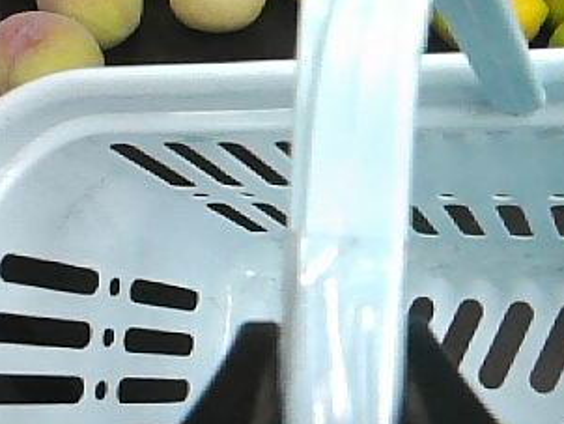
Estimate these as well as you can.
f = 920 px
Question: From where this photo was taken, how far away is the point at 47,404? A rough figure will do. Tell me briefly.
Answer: That's 29 cm.

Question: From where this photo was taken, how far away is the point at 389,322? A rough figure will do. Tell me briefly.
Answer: That's 10 cm.

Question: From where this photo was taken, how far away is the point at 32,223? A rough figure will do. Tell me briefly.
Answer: That's 27 cm.

